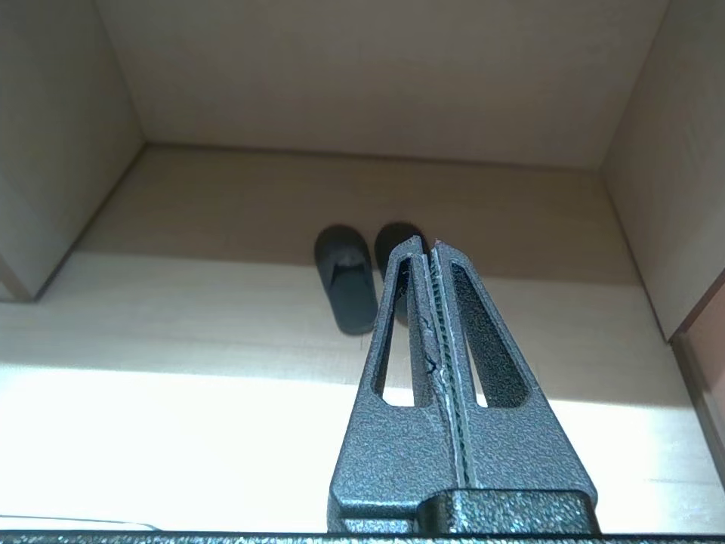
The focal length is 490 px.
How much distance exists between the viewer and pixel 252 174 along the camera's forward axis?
3.895 ft

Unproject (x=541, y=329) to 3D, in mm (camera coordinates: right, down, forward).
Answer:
(332, 107, 884)

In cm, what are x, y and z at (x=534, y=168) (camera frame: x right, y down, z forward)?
(43.3, -26.0, 119.9)

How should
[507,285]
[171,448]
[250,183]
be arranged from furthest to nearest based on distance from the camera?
[250,183], [507,285], [171,448]

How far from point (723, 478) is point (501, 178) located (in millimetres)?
751

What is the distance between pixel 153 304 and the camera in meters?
0.94

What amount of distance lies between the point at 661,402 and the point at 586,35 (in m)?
0.73

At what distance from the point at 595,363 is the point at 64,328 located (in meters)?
0.95

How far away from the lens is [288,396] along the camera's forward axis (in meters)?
0.81

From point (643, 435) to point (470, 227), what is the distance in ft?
1.71

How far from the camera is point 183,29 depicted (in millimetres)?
1060

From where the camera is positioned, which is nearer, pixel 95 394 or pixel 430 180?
pixel 95 394

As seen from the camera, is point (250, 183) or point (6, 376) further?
point (250, 183)

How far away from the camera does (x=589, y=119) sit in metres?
1.10

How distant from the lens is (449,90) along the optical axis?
3.572 ft

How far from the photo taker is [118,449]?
75.5 cm

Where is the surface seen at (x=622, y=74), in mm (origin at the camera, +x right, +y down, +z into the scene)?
(564, -429, 1016)

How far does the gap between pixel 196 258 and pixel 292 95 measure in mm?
441

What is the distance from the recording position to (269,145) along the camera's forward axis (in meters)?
1.24

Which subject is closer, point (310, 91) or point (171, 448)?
point (171, 448)

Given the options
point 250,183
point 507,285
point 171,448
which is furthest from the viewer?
point 250,183

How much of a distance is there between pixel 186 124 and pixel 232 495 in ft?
2.93

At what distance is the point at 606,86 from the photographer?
1040 mm
